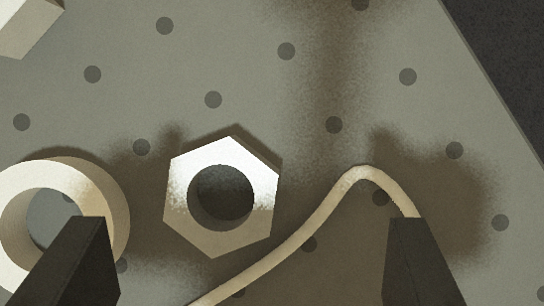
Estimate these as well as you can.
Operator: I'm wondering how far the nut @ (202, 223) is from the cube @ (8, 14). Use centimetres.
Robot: approx. 9.7 cm
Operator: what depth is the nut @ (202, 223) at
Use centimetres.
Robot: approx. 18.7 cm
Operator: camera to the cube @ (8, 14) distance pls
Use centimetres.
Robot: approx. 17.6 cm
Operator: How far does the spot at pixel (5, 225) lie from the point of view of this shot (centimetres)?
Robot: approx. 19.2 cm
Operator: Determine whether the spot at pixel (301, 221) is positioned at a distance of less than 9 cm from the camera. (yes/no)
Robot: no
